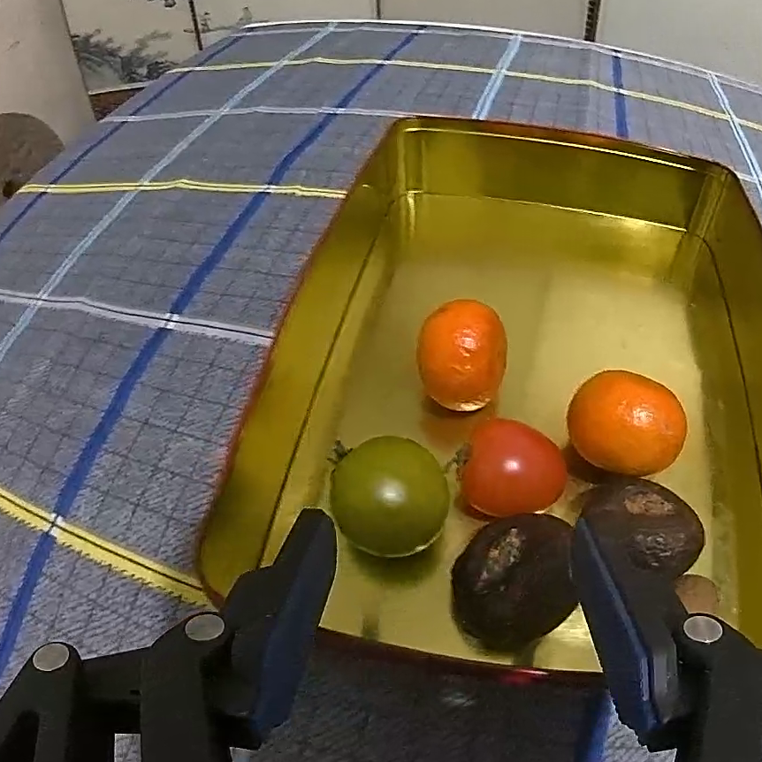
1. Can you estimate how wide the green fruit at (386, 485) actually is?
Close to 3.5 cm.
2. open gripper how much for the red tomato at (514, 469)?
That'd be about 3.2 cm.
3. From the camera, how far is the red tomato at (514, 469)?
About 15.9 cm from the camera.
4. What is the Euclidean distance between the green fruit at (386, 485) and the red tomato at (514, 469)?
I get 3.8 cm.
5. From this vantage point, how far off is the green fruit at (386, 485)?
Its depth is about 14.9 cm.
